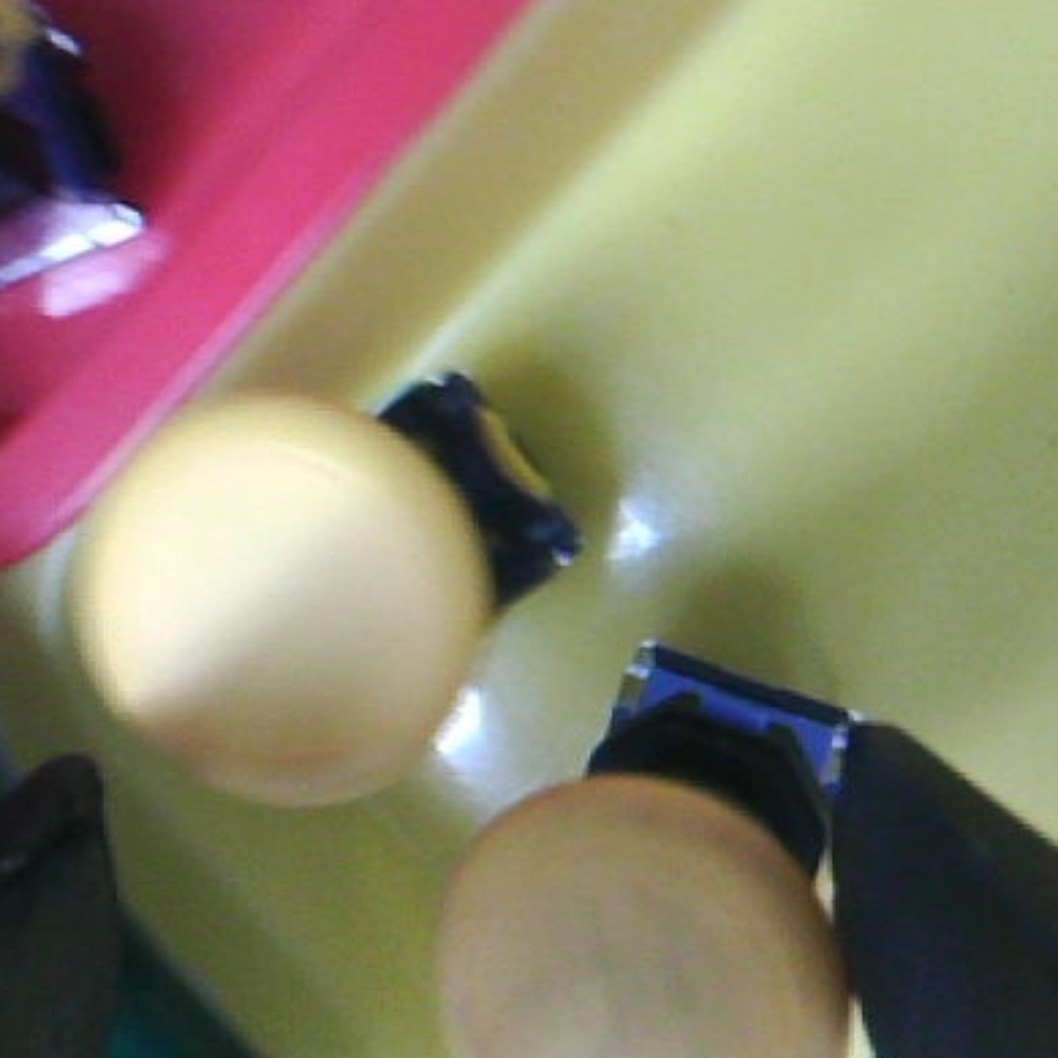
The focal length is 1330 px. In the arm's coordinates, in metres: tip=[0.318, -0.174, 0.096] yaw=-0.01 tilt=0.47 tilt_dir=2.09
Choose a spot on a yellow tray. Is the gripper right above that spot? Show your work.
Yellow tray: pixel (1010, 270)
Spot straight below the gripper: (482, 845)
Offset right in the picture ~ 0.055 m
Offset up in the picture ~ 0.061 m
Picture right, in the arm's axes = (cos(yaw), sin(yaw)) = (cos(-0.01), sin(-0.01)) = (1.000, -0.010)
Picture up, in the arm's axes = (-sin(yaw), cos(yaw)) = (0.010, 1.000)
Move = offset right * picture right + offset up * picture up = 0.055 * (1.000, -0.010) + 0.061 * (0.010, 1.000) = (0.056, 0.060) m
Goal = tip + move = (0.318, -0.174) + (0.056, 0.060) = (0.374, -0.114) m
Distance to move = sqrt(0.056**2 + 0.060**2) = 0.082 m
Lined up (within 0.02 m)? 0.082 >= 0.02, so no
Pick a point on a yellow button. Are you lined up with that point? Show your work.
Yellow button: pixel (643, 969)
Spot straight below the gripper: (482, 845)
Offset right in the picture ~ 0.014 m
Offset up in the picture ~ -0.009 m
Picture right, in the arm's axes = (cos(yaw), sin(yaw)) = (cos(-0.01), sin(-0.01)) = (1.000, -0.010)
Picture up, in the arm's axes = (-sin(yaw), cos(yaw)) = (0.010, 1.000)
Move = offset right * picture right + offset up * picture up = 0.014 * (1.000, -0.010) + (-0.009) * (0.010, 1.000) = (0.014, -0.009) m
Goal = tip + move = (0.318, -0.174) + (0.014, -0.009) = (0.332, -0.183) m
Distance to move = sqrt(0.014**2 + (-0.009)**2) = 0.017 m
Lined up (within 0.02 m)? 0.017 < 0.02, so yes
